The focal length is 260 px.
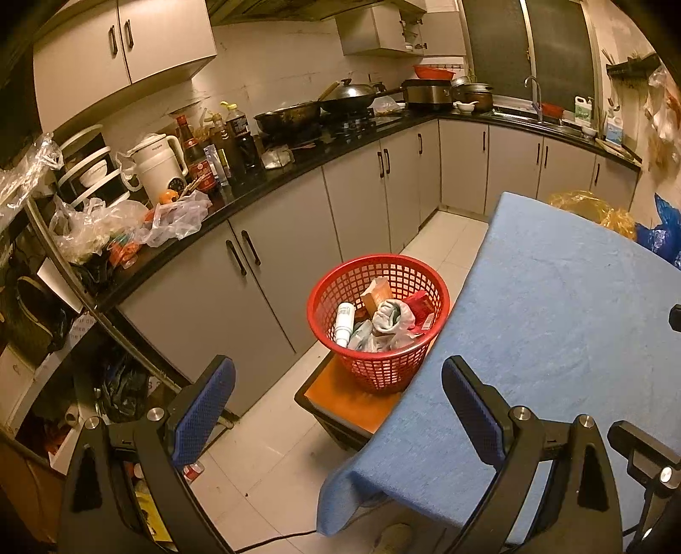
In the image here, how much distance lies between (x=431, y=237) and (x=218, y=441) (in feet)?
5.519

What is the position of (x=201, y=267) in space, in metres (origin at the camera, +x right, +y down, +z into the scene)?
(-0.376, -0.046, 0.648)

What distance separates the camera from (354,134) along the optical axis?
3.237 feet

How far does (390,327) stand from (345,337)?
0.077 metres

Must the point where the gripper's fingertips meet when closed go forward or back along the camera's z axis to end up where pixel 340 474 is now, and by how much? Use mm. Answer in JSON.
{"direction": "forward", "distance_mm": 94}

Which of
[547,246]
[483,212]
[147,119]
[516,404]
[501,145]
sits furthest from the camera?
[483,212]

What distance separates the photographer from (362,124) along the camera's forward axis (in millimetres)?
1117

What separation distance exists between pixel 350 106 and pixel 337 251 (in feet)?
2.533

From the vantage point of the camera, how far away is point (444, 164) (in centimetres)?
159.6

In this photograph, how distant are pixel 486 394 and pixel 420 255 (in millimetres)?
1543

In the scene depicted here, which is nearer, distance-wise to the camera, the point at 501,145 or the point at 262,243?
the point at 262,243

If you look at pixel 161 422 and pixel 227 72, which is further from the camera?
pixel 227 72

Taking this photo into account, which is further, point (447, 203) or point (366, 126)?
point (447, 203)

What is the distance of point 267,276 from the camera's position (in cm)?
84.7

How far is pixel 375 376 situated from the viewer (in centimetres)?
37.0

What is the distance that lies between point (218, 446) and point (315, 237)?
0.963 meters

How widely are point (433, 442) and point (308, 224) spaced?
80.7 centimetres

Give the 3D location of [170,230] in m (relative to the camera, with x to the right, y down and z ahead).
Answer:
(-0.412, -0.129, 0.533)

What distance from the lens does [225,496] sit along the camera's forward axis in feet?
2.314

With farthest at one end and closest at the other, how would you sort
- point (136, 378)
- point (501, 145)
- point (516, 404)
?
point (501, 145), point (136, 378), point (516, 404)

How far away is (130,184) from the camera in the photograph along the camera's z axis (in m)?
0.665

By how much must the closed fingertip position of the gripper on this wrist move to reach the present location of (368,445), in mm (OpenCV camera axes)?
(30, 129, 99)

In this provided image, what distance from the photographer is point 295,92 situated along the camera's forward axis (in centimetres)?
115.6

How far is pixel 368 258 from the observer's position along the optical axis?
17.56 inches

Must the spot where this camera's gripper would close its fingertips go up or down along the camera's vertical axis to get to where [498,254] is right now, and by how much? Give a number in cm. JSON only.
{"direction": "up", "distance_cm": 8.7}

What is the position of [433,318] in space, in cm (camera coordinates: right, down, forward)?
(14.3, 5.2, 38.1)

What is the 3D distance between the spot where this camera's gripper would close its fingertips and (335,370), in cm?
38.1
